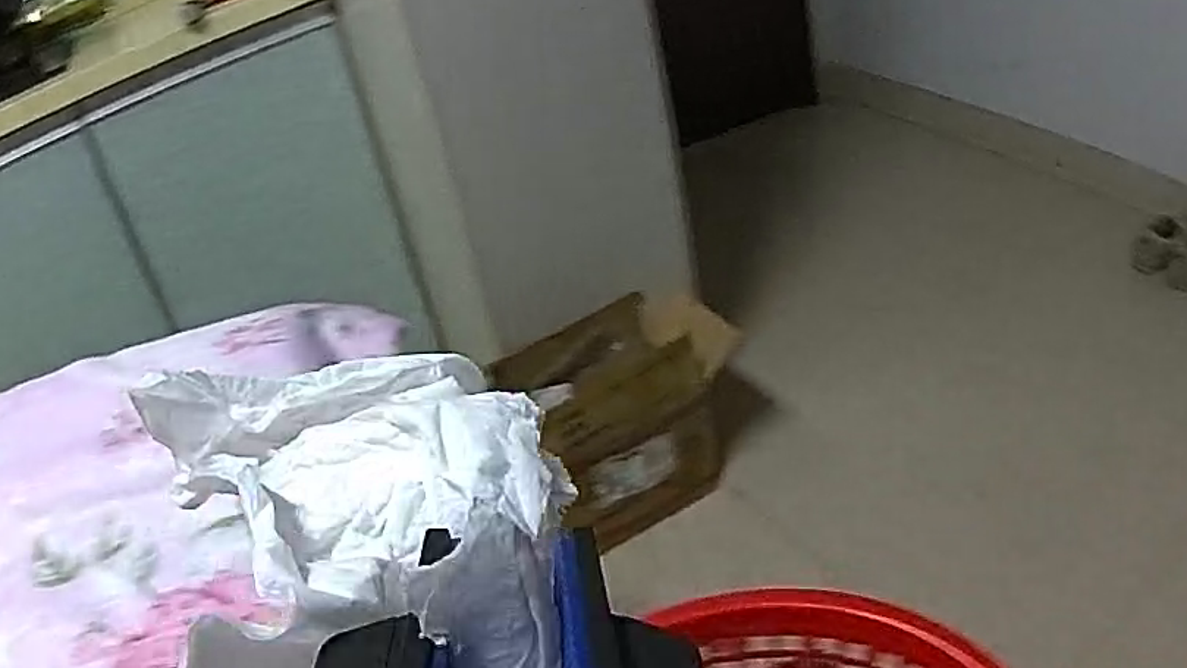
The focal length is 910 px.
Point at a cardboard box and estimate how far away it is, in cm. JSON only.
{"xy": [618, 379], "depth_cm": 113.7}
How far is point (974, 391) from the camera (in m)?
1.300
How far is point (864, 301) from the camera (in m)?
1.565
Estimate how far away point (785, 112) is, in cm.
234.3
